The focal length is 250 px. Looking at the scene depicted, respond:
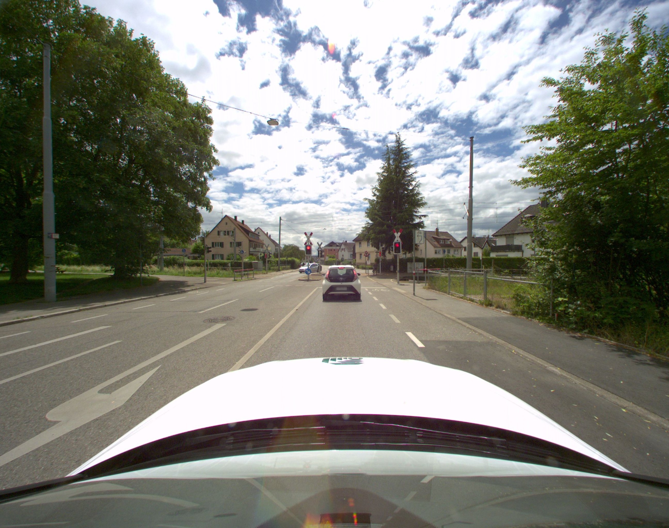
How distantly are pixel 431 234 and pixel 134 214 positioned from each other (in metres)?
65.0

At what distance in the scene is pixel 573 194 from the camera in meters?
4.97

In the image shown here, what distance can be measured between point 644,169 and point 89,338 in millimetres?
11553

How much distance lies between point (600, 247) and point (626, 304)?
50.6 inches

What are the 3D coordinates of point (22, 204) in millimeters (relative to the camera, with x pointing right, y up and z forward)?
(-17473, 3153, 13813)

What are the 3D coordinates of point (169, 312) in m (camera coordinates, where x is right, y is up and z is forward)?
(-5.67, -1.64, 8.35)

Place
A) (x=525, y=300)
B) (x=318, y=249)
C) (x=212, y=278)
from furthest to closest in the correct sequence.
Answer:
(x=318, y=249) > (x=212, y=278) > (x=525, y=300)

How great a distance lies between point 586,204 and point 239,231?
61.9m

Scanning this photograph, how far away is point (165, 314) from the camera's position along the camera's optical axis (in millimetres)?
8172

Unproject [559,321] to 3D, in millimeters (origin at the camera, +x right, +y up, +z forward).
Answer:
(4937, -1301, 5598)

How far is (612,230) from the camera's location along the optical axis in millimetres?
4764

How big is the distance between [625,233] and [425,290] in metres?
8.81

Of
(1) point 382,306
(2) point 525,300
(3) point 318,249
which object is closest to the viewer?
(2) point 525,300

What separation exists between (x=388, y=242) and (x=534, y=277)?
2921 cm

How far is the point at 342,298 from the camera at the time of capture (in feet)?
35.5

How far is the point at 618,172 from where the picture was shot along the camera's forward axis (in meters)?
4.31

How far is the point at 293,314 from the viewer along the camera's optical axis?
300 inches

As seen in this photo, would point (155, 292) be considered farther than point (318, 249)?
No

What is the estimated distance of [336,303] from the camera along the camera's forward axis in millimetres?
9463

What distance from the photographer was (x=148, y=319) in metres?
7.32

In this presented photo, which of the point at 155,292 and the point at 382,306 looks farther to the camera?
the point at 155,292

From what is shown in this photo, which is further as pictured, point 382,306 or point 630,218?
point 382,306

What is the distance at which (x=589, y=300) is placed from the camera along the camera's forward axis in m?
5.34
